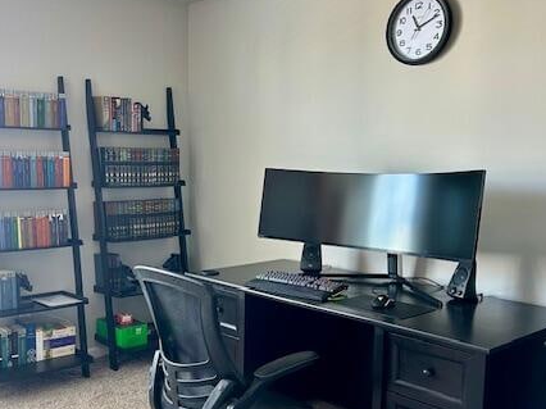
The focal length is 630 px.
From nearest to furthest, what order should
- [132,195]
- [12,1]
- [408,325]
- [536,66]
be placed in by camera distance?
[408,325] → [536,66] → [12,1] → [132,195]

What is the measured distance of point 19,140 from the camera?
3.61 meters

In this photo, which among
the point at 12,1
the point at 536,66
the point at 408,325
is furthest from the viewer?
the point at 12,1

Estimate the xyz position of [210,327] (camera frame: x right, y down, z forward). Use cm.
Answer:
(-20, 40, 202)

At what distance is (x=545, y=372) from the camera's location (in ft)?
8.01

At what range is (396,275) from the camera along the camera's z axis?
304cm

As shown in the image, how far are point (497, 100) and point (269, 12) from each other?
156cm

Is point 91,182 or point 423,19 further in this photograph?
point 91,182

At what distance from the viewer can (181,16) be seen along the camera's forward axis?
4346 mm

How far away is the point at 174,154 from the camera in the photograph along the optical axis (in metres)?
4.19

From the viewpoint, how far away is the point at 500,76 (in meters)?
2.85

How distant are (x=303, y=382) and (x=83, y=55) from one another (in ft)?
7.75

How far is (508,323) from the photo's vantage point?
7.81 ft

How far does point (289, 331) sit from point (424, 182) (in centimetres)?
101

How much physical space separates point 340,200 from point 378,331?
887 mm

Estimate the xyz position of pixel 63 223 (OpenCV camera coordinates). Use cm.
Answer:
(-123, 11, 362)

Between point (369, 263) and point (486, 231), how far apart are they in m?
0.67

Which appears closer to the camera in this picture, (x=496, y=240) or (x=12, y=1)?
(x=496, y=240)

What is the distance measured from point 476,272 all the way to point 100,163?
7.49 feet

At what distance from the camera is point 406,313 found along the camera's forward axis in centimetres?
247

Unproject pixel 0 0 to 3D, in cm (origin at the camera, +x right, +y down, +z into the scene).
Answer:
(-154, -115, 351)

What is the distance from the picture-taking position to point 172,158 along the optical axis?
13.7 ft

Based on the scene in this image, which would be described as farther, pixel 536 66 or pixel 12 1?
pixel 12 1
